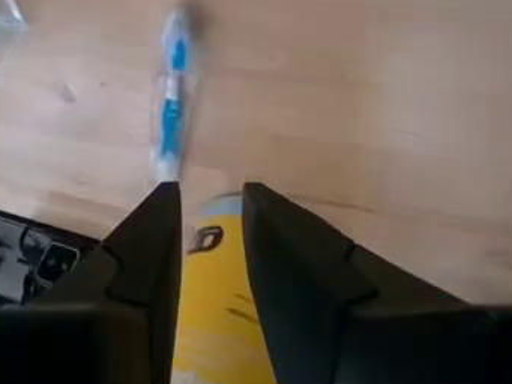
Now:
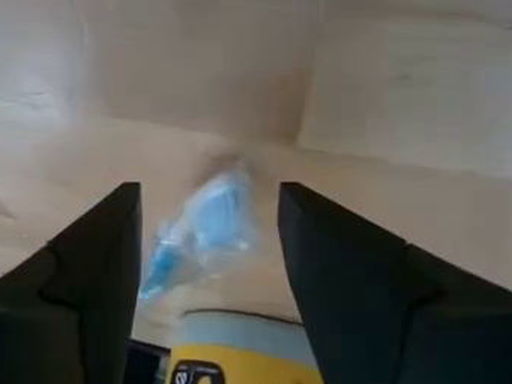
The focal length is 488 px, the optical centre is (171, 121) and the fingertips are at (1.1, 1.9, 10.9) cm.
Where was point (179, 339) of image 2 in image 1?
[196, 219]
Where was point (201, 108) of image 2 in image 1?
out of view
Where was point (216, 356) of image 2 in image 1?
[218, 221]
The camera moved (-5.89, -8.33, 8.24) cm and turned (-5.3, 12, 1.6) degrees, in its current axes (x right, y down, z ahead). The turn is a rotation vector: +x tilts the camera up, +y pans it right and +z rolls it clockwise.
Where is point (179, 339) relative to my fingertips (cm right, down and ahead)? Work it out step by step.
Match in image 1: (196, 219)
Lens distortion: small
With the camera's turn undone = (196, 219) rotated by (5.3, -12, -1.6) degrees = (96, 174)
Parallax in y = 174 − 339 = -165 px
Pixels from centre = 174 − 121 = 53 px
Depth = (focal length × move down − pixels from centre × move ahead) / parallax = (488 × (-8.33) − 53 × 8.24) / (-165) = (-4065.04 − 436.72) / (-165) = -4501.76 / (-165) = 27.3 cm
Right of the camera = (x − centre x) × depth / focal length = (179 − 171) × 27.3 / 488 = 0.4 cm
Down from the camera = (y − centre y) × depth / focal length = (339 − 121) × 27.3 / 488 = 12.2 cm
From the fingertips = (right, down, depth) − fingertips = (0.4, 12.2, 27.3) − (1.1, 1.9, 10.9) = (-0.7, 10.3, 16.4) cm
Between the fingers? no
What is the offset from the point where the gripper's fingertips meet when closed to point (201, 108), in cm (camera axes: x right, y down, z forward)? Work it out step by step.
Match in image 1: out of view, so can't triangulate
Depth ≈ 11.8 cm
Right of the camera = (x − centre x) × depth / focal length = (201 − 171) × 11.8 / 488 = 0.7 cm
Down from the camera = (y − centre y) × depth / focal length = (108 − 121) × 11.8 / 488 = -0.3 cm
From the fingertips = (right, down, depth) − fingertips = (0.7, -0.3, 11.8) − (1.1, 1.9, 10.9) = (-0.4, -2.2, 0.9) cm
Between the fingers? no
